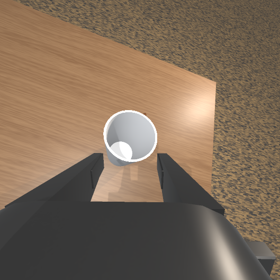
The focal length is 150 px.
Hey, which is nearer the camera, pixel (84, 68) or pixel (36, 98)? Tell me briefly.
Going with pixel (36, 98).
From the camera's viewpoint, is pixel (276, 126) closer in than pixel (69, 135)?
no
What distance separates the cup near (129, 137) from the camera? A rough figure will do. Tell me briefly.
Estimated at 30 cm.
